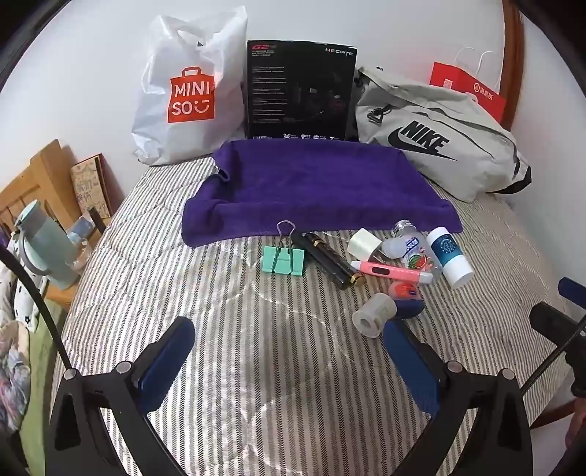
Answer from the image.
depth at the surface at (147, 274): 0.223 m
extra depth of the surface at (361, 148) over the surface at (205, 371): 0.227 m
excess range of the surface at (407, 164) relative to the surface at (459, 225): 0.074 m
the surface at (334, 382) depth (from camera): 0.159 m
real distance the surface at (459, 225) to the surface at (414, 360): 0.313 m
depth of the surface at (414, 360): 0.075 m
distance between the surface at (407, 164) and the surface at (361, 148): 0.095 m
